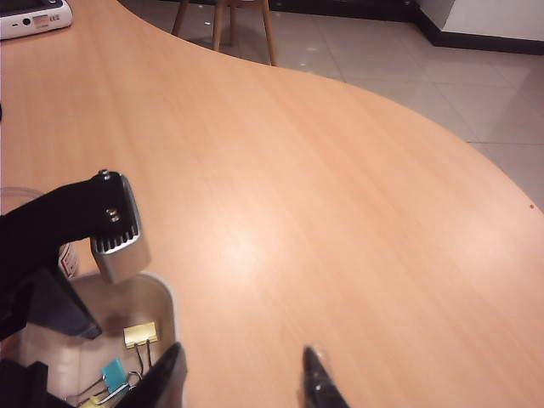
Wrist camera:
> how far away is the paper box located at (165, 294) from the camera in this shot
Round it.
Roughly 33 cm.
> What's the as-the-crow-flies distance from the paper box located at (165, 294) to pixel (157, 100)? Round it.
Roughly 38 cm.
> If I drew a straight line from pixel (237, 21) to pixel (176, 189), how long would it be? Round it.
Roughly 261 cm.
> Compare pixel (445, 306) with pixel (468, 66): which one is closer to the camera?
Pixel (445, 306).
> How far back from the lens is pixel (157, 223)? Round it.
Roughly 44 cm.
